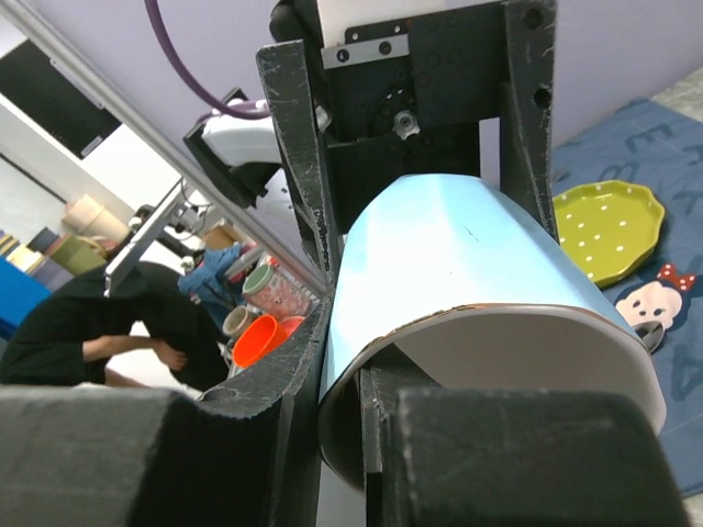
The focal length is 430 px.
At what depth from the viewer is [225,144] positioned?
0.485 metres

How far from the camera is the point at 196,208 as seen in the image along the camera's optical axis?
40.12 inches

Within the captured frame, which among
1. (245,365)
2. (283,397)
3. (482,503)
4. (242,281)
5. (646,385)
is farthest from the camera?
(242,281)

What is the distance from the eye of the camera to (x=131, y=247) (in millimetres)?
924

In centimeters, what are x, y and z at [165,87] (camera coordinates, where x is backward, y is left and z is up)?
(-75.8, 34.4, 30.8)

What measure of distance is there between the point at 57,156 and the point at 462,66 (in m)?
3.199

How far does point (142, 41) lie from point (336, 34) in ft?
2.238

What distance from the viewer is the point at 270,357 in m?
0.095

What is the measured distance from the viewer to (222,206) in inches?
33.26

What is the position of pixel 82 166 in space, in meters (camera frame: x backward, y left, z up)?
(-2.733, 1.771, 0.605)

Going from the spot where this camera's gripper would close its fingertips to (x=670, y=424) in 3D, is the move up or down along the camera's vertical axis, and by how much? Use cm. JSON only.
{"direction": "down", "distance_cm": 12.9}

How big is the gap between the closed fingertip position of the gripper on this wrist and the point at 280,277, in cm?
79.3

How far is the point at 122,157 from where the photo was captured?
2.724m

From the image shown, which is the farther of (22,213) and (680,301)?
(22,213)

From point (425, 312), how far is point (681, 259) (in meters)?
0.523

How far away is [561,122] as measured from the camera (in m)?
0.758

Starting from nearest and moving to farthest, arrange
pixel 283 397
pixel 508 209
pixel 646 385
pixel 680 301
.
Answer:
pixel 283 397 < pixel 646 385 < pixel 508 209 < pixel 680 301

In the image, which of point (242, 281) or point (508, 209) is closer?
point (508, 209)

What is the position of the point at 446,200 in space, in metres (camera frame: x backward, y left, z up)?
(-0.137, -0.027, 0.019)

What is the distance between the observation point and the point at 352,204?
0.228m

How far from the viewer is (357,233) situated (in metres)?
0.150

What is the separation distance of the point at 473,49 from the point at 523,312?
153mm

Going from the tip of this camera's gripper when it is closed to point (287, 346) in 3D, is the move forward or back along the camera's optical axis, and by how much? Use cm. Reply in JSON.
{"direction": "back", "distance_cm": 4.7}

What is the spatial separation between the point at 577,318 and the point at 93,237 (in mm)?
3253

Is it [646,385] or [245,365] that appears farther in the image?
[245,365]

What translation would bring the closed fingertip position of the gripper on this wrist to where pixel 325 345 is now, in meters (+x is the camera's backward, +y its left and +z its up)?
(0.039, 0.003, -0.003)

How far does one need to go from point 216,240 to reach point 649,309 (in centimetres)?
168.6
